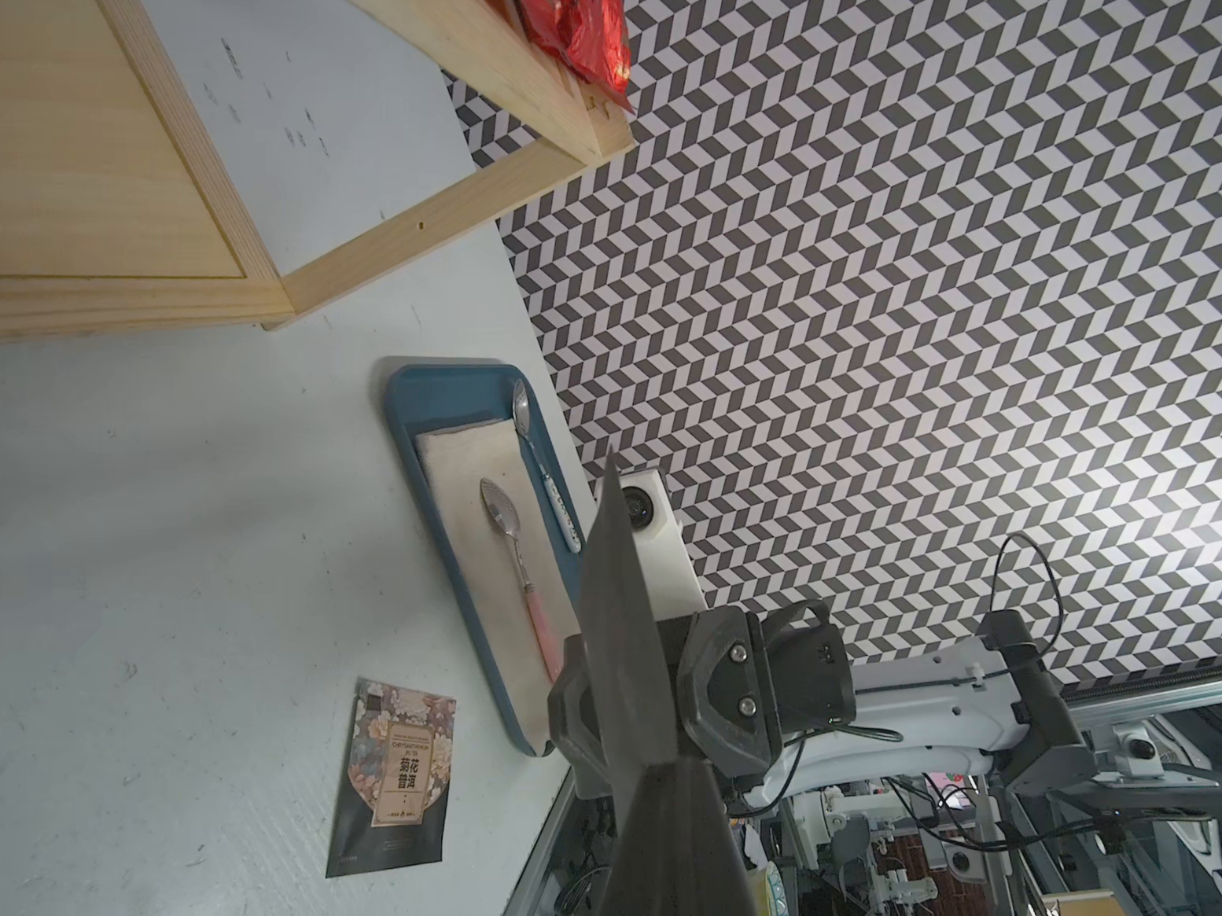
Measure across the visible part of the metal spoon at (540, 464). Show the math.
Physical size ≈ 18.4 cm
Opposite edges: (513, 387), (571, 550)
Size in the image = √((571 - 513)² + (550 - 387)²) = 173 px
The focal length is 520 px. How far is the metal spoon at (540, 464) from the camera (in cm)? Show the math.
Distance from the camera = focal length × physical size / size in the image = 520 × 18.4 / 173 = 55.3 cm
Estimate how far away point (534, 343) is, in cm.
69.2
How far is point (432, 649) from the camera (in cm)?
36.7
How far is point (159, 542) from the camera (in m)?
0.230
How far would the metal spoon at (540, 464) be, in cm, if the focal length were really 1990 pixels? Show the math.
Distance from the camera = focal length × physical size / size in the image = 1990 × 18.4 / 173 = 211.7 cm
